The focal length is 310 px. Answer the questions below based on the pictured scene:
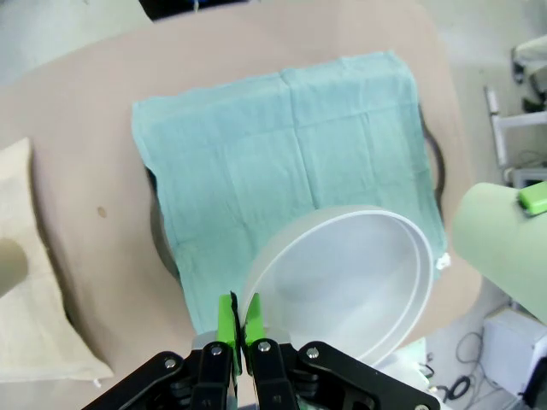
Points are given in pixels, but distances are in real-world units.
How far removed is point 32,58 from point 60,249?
4.344 ft

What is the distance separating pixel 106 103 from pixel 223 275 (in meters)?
0.282

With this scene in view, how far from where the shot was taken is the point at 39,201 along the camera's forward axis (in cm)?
35.6

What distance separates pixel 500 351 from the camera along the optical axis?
1.507 meters

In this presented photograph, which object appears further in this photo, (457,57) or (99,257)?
(457,57)

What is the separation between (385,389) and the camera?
0.259 ft

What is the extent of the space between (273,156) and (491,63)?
6.479 feet

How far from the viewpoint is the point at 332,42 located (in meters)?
0.404

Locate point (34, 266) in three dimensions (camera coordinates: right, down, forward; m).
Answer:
(-0.334, 0.079, 0.354)

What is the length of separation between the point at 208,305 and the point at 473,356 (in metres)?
2.193

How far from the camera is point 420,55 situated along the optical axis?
42.9 cm

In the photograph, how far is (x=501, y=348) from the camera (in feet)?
4.912

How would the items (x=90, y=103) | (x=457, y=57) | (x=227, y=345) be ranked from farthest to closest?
1. (x=457, y=57)
2. (x=90, y=103)
3. (x=227, y=345)

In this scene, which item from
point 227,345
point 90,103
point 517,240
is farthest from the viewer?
point 90,103

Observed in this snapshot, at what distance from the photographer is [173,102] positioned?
0.375 metres

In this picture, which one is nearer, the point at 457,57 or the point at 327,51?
the point at 327,51

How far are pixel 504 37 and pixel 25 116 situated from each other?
2582 millimetres

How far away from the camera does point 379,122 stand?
41.9 centimetres

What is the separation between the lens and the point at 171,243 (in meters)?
0.379

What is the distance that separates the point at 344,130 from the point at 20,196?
46.0cm

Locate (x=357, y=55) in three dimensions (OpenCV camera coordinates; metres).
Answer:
(0.136, -0.234, 0.412)

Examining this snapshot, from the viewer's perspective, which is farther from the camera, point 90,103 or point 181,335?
point 181,335

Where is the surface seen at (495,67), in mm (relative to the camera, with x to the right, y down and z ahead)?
(1470, -929, 1452)
